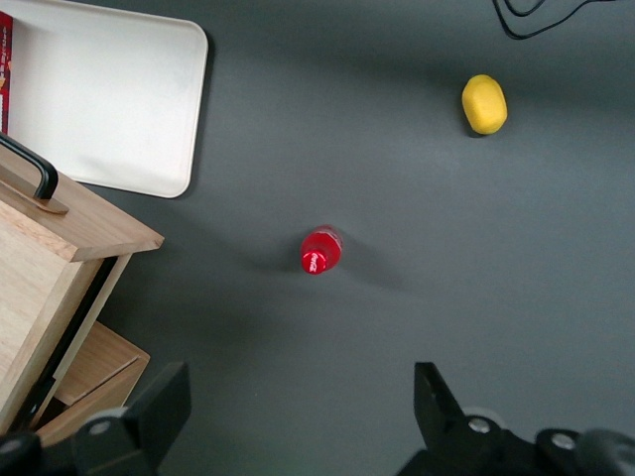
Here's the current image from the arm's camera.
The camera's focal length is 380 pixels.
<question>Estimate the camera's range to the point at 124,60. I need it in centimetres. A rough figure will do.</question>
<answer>59 centimetres.</answer>
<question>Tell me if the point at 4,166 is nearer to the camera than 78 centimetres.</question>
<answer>Yes.</answer>
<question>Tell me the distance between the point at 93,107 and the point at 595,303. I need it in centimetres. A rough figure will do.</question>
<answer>85 centimetres.</answer>
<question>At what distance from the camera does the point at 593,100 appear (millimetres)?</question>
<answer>553 millimetres.</answer>
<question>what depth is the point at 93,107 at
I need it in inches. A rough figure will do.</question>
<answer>24 inches.</answer>
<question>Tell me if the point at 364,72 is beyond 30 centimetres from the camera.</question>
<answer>Yes.</answer>
